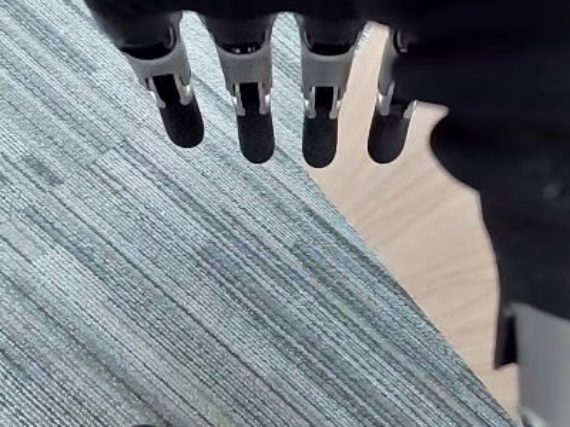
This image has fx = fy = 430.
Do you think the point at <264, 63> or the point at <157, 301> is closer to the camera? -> point at <264, 63>
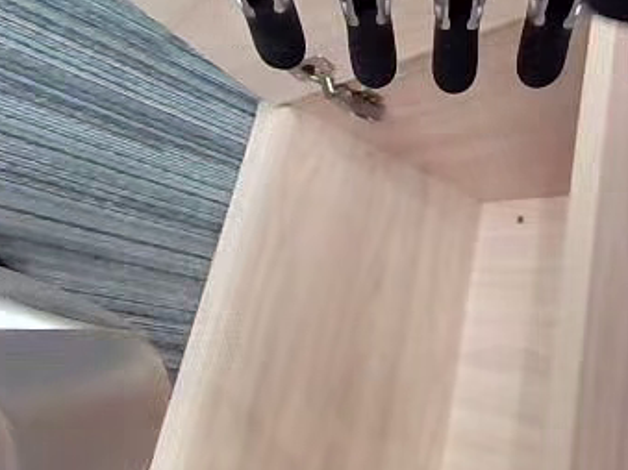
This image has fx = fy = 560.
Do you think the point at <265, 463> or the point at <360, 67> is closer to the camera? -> point at <360, 67>
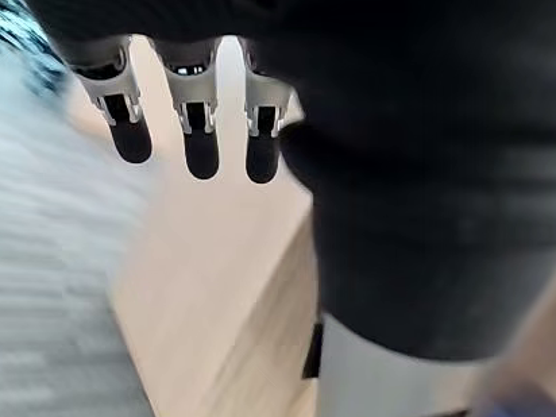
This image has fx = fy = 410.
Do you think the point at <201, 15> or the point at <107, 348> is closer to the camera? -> point at <201, 15>
